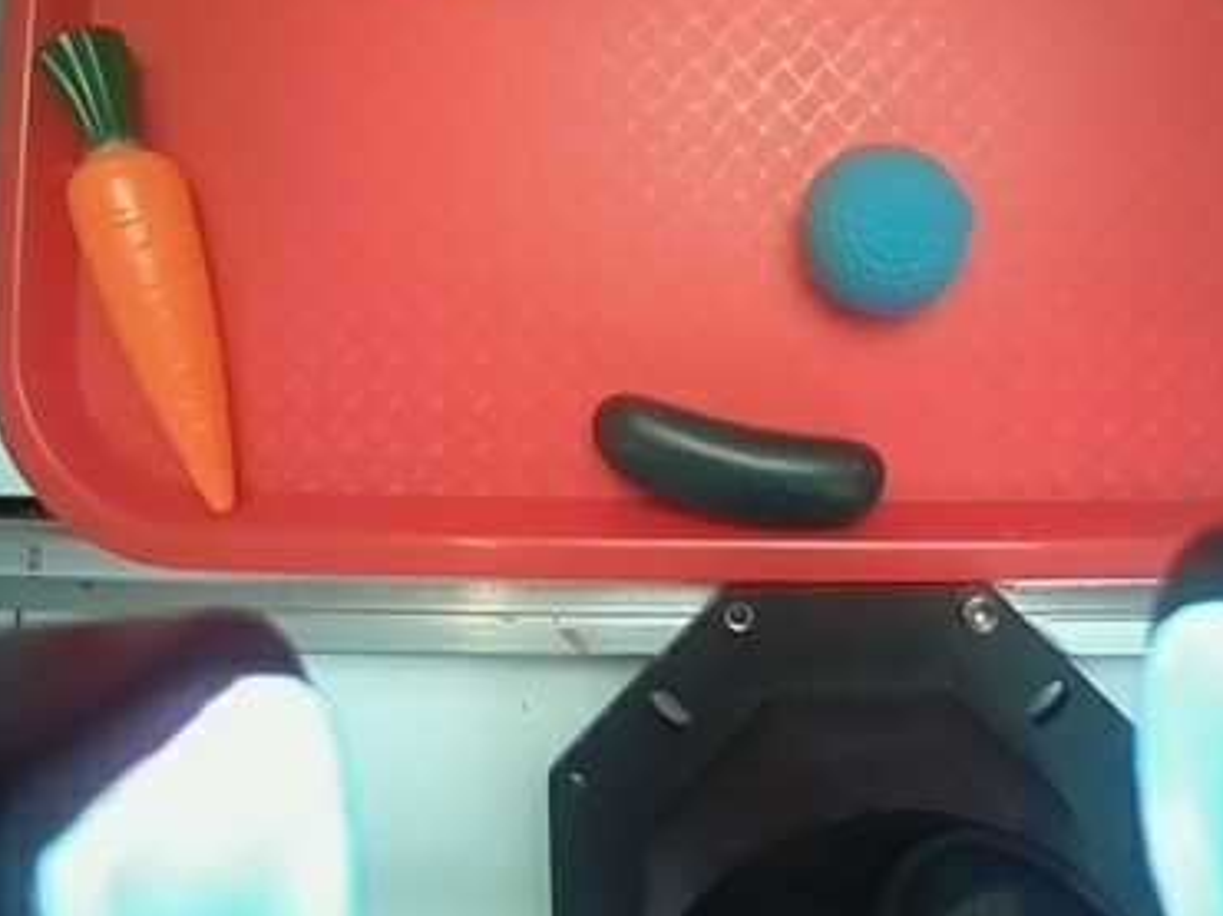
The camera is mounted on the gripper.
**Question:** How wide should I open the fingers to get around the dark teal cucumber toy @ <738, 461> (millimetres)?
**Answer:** Maybe 23 mm.

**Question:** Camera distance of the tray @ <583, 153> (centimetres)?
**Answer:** Looks like 28.2 cm.

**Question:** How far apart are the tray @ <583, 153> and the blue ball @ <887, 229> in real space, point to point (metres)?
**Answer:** Around 0.086 m.

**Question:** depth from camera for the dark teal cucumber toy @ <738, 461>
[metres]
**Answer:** 0.261 m, roughly.

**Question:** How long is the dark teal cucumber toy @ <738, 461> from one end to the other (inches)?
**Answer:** Maybe 2.7 in.

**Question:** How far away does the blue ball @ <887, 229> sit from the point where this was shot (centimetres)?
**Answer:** 24.6 cm, roughly.

